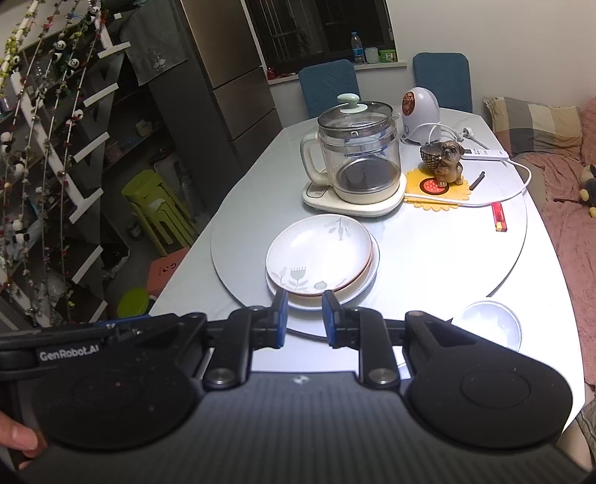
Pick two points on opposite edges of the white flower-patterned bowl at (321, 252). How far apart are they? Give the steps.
Real span ≈ 18.6 cm
Edges: (266, 269), (370, 240)
Apparent span = √((370 − 266)² + (269 − 240)²) = 108 px
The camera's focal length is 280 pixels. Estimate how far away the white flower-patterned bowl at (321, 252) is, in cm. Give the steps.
Distance from the camera = focal length × real span / apparent span = 280 × 18.6 / 108 = 48.2 cm
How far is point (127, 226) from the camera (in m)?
2.14
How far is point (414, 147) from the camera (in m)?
0.75
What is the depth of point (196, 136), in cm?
166.2
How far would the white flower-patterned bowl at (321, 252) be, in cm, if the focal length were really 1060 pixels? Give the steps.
Distance from the camera = focal length × real span / apparent span = 1060 × 18.6 / 108 = 182.6 cm
